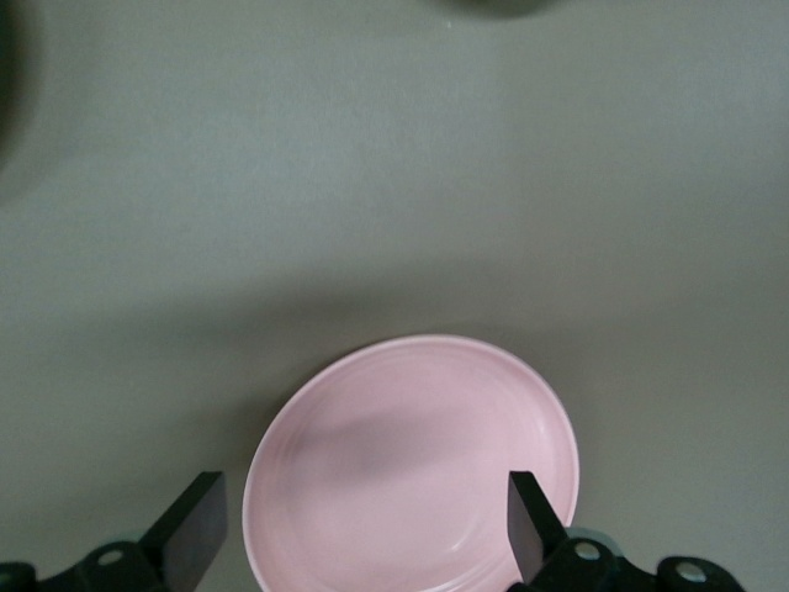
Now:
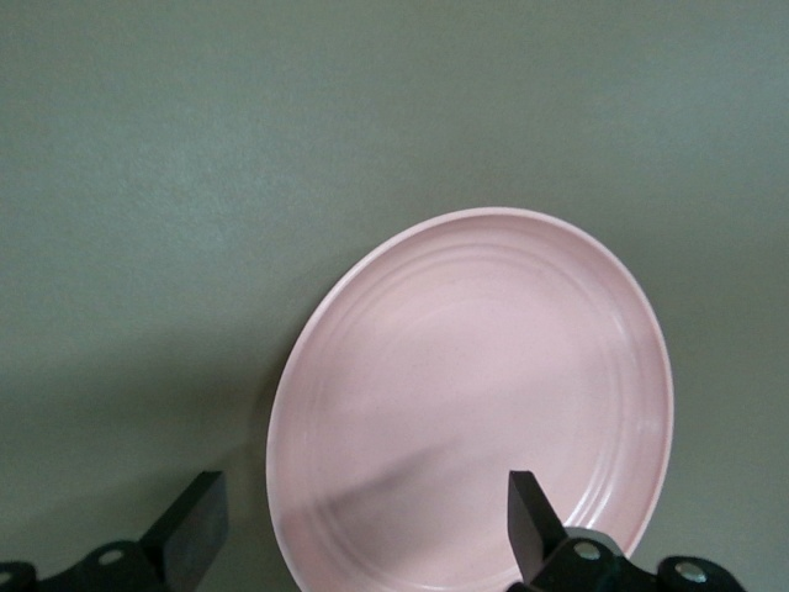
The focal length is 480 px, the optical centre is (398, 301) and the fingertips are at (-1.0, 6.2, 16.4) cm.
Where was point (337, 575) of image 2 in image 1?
[295, 577]
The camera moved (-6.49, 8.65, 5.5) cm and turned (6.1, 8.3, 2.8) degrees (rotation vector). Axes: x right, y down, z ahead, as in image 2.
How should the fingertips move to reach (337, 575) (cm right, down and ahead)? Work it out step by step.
Same point in image 1: (295, 577)
Lens distortion: small
Corrected for the turn = (295, 577) rotated by (-6.1, -8.3, -2.8) degrees = (225, 671)
Parallax in x = 225 - 337 = -112 px
Pixels from centre = 225 - 398 = -173 px
Depth = (focal length * move right - pixels from centre * move ahead) / parallax = (480 * (-6.49) - (-173) * 5.5) / (-112) = (-3115.2 - (-951.5)) / (-112) = -2163.7 / (-112) = 19.3 cm
Right of the camera = (x - centre x) * depth / focal length = (337 - 398) * 19.3 / 480 = -2.5 cm
Down from the camera = (y - centre y) * depth / focal length = (575 - 301) * 19.3 / 480 = 11.0 cm
From the fingertips = (right, down, depth) - fingertips = (-2.5, 11.0, 19.3) - (-1.0, 6.2, 16.4) = (-1.5, 4.8, 2.9) cm
Is that point where the fingertips would close? no
